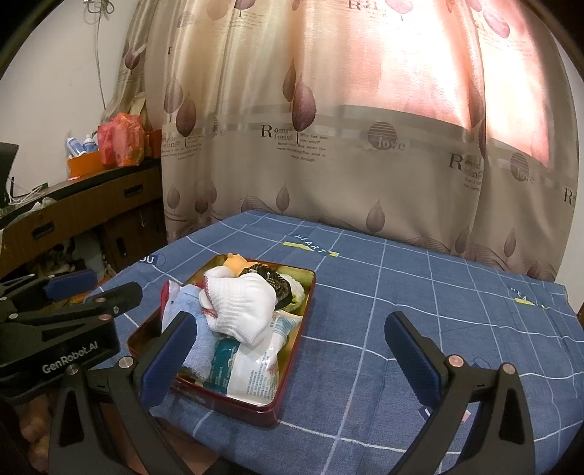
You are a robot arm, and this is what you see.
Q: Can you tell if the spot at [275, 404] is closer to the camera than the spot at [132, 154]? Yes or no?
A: yes
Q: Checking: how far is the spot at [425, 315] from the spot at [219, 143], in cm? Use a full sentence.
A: The spot at [219, 143] lies at a distance from the spot at [425, 315] of about 71.6 cm.
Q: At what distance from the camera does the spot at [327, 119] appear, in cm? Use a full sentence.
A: In this image, the depth of the spot at [327, 119] is roughly 50.7 cm.
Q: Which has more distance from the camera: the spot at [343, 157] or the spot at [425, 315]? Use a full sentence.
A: Between the spot at [425, 315] and the spot at [343, 157], the one lying at greater depth is the spot at [343, 157].
